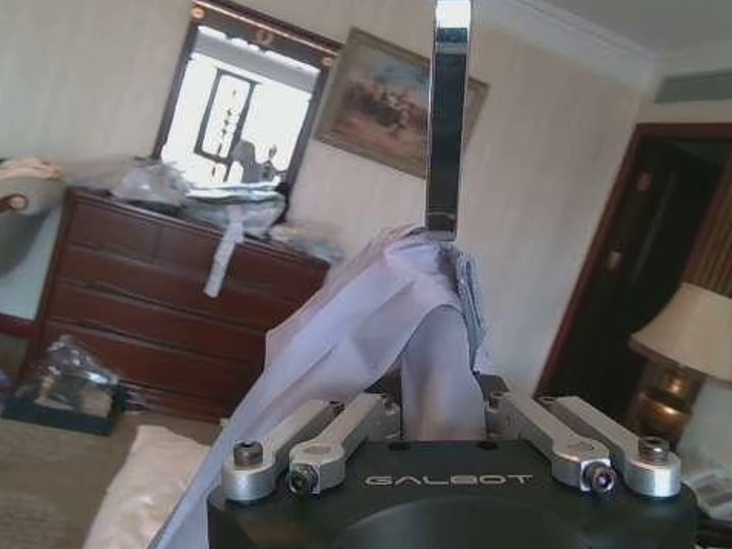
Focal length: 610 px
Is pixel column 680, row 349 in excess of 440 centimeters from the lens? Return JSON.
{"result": false}
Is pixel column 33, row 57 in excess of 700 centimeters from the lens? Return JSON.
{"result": false}
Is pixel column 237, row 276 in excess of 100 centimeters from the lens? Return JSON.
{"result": true}
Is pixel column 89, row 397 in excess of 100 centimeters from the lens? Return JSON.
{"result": true}
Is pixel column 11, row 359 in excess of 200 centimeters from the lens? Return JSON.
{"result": true}
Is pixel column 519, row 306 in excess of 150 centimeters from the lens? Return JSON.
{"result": true}
